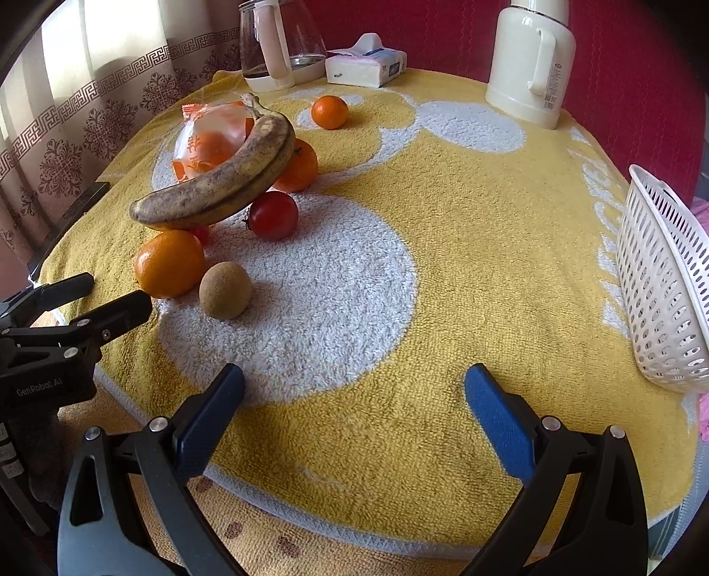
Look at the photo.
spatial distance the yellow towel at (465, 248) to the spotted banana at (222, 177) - 14.3cm
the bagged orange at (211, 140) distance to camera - 16.9cm
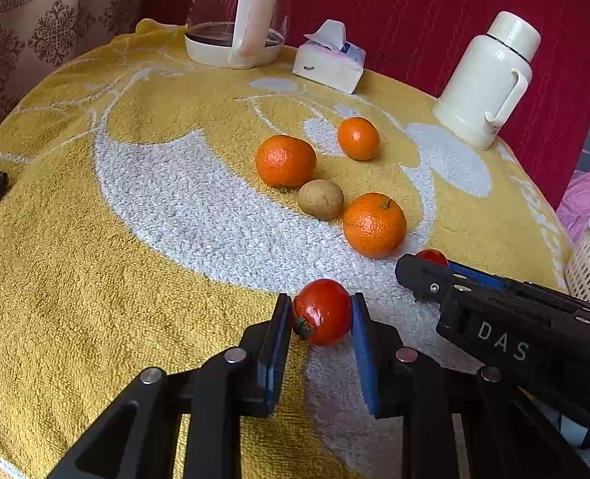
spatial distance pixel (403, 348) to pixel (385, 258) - 10.1cm
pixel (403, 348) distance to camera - 8.1cm
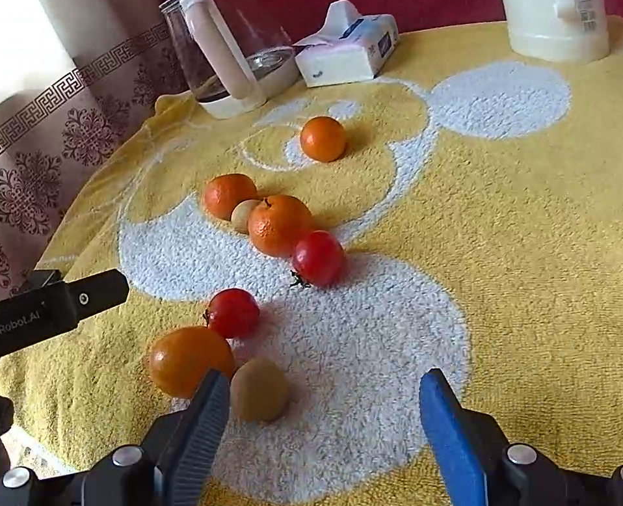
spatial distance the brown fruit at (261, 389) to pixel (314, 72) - 39.9cm
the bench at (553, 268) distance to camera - 17.4cm
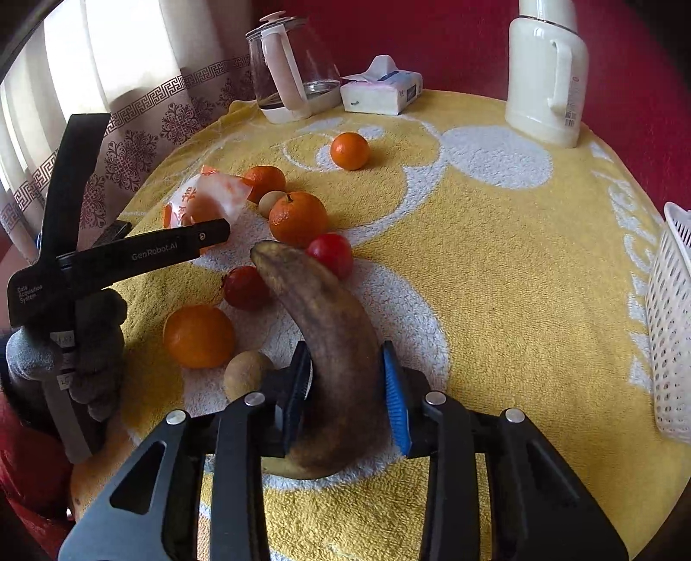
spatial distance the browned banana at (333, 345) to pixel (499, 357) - 8.5cm
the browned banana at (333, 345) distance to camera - 10.3cm
